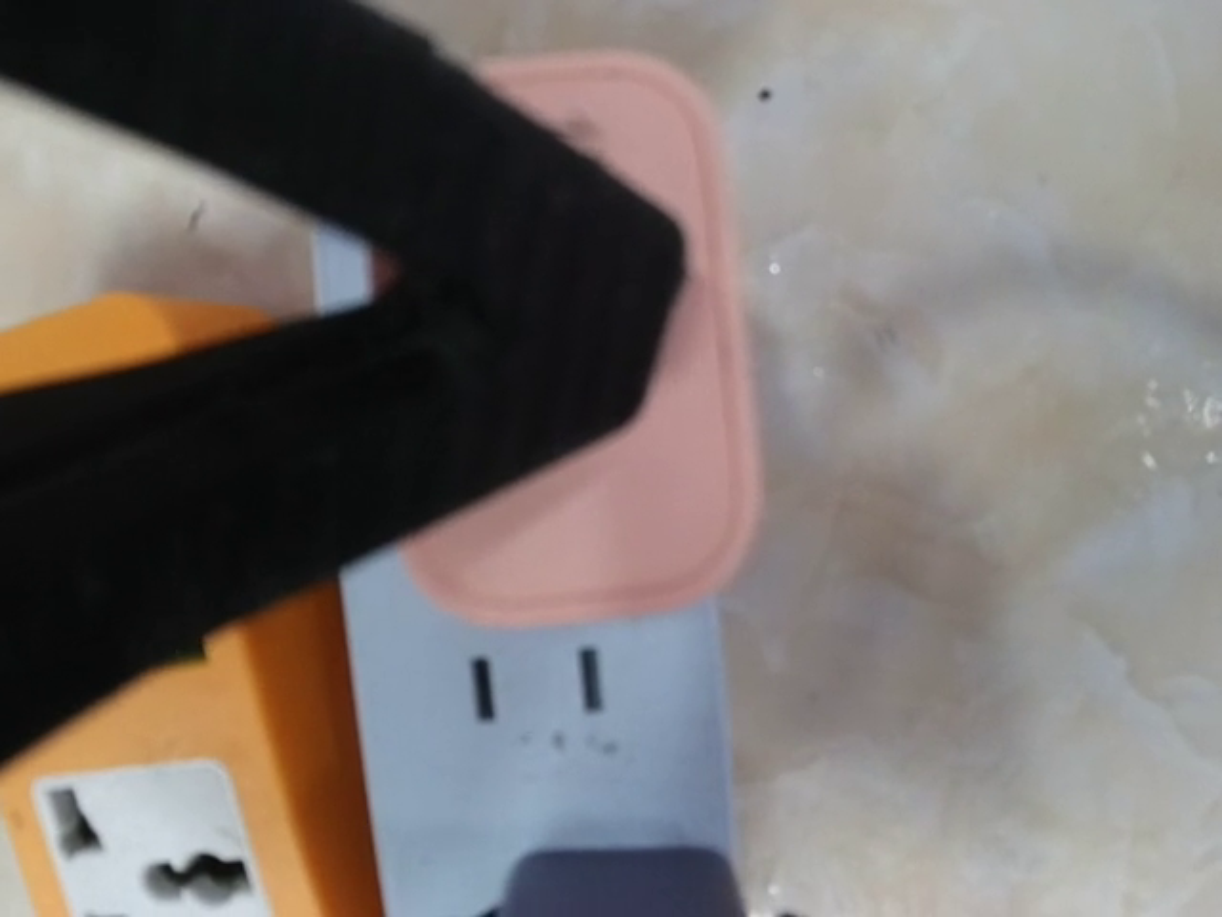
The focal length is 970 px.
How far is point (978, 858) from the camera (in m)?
0.138
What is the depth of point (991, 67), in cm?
13.1
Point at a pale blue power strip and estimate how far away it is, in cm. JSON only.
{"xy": [516, 744], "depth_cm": 11.4}
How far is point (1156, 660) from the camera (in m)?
0.134
